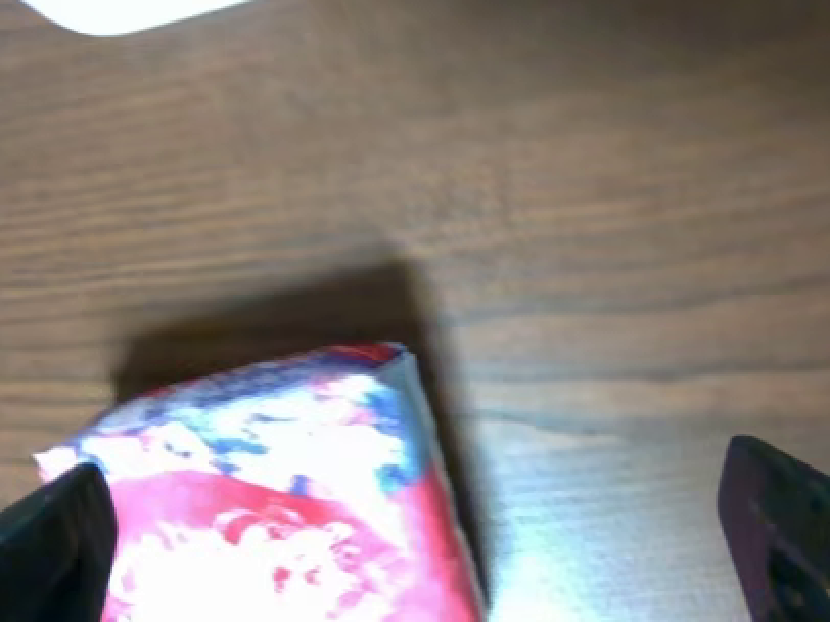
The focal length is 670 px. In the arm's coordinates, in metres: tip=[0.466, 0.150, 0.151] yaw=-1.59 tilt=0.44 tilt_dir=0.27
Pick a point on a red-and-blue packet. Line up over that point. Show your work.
Red-and-blue packet: pixel (270, 461)
Spot straight below the gripper: (456, 358)
Error right in the image ≈ -0.053 m
Error up in the image ≈ -0.024 m
Image right, in the arm's axes = (cos(yaw), sin(yaw)) = (cos(-1.59), sin(-1.59)) = (-0.019, -1.000)
Image up, in the arm's axes = (-sin(yaw), cos(yaw)) = (1.000, -0.019)
Move = error right × image right + error up × image up = -0.053 × (-0.019, -1.000) + (-0.024) × (1.000, -0.019) = (-0.023, 0.053) m
Goal = tip + move = (0.466, 0.150) + (-0.023, 0.053) = (0.443, 0.203) m
Distance to move = √((-0.023)² + 0.053²) = 0.058 m
Lined up already (within 0.02 m)? 0.058 ≥ 0.02, so no
